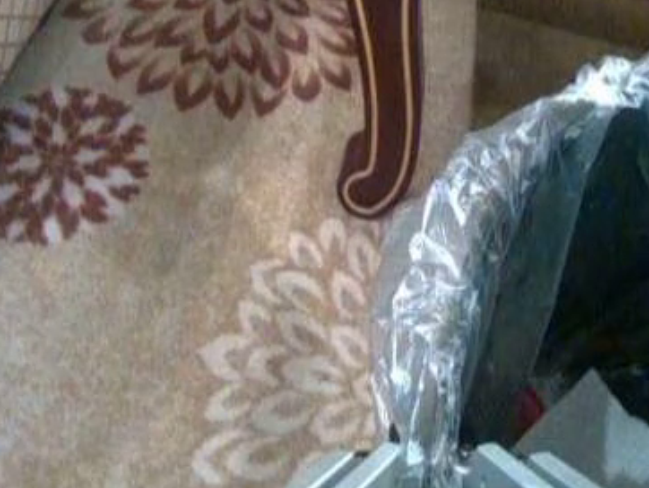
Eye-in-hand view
| distance camera to pixel x=413, y=115 | 65 centimetres. |
| pixel x=8, y=295 depth estimate | 68 centimetres. |
| pixel x=291, y=393 vs pixel x=619, y=174 nearer | Pixel x=619, y=174. |
| distance pixel x=291, y=393 to pixel x=547, y=149 | 49 centimetres. |
| pixel x=547, y=149 depth estimate | 19 centimetres. |
| pixel x=470, y=216 z-depth | 18 centimetres. |
| pixel x=545, y=225 distance from lens | 20 centimetres. |
